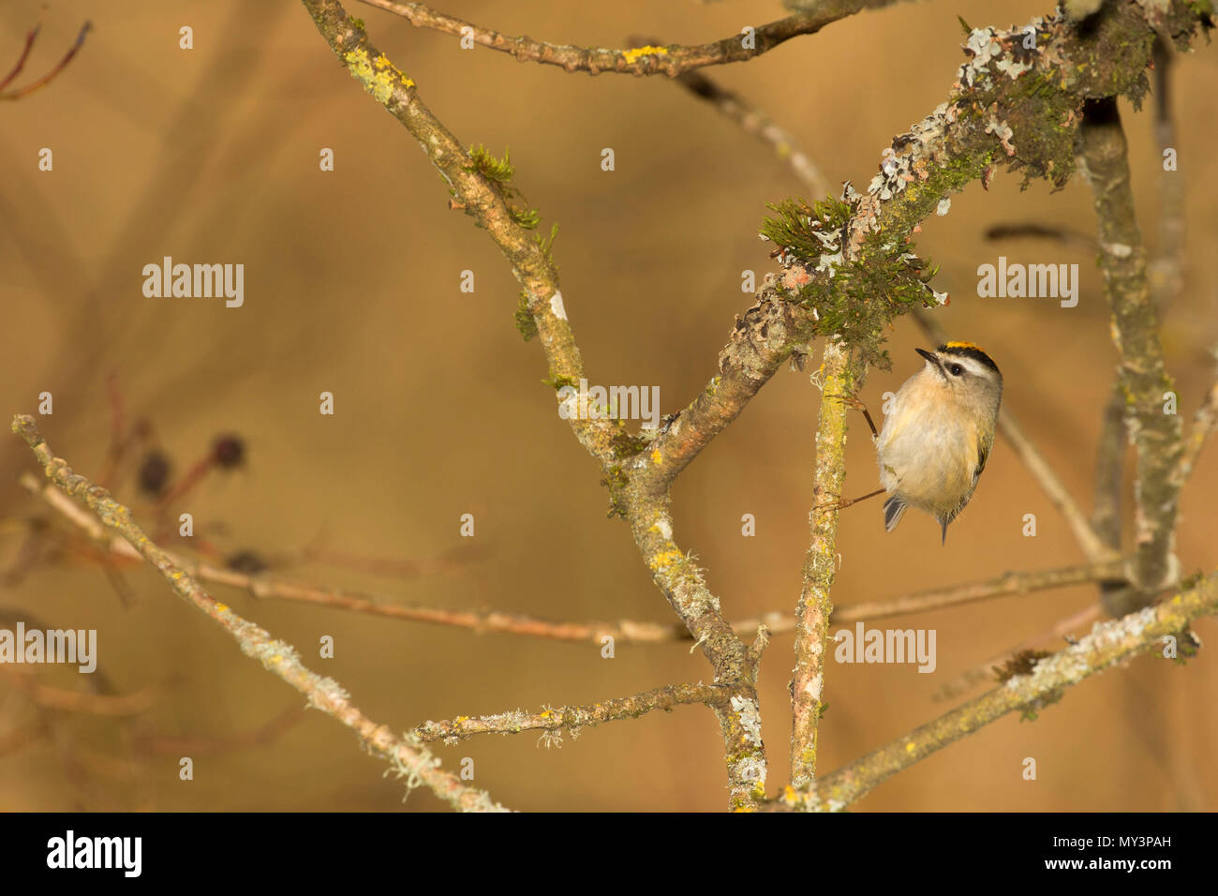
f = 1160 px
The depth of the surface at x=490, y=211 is 40.2 cm.
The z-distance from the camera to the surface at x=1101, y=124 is 38.7 cm.
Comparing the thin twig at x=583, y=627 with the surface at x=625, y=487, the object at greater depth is the thin twig at x=583, y=627.
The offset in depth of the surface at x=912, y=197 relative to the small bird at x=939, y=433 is -18.0 cm.
